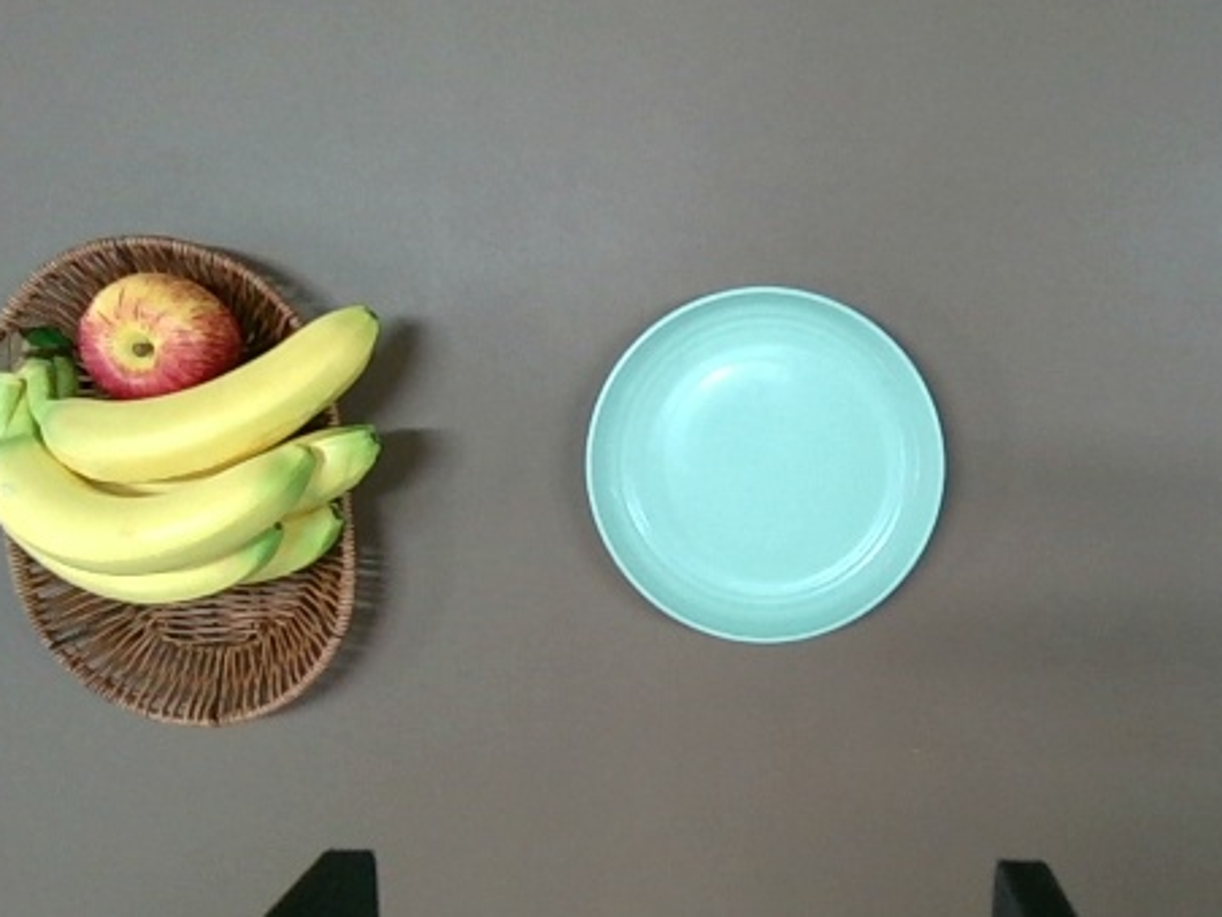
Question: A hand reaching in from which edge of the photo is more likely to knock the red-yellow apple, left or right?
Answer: left

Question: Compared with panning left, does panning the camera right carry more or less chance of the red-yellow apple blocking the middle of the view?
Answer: less

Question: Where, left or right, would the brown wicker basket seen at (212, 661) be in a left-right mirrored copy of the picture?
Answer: right

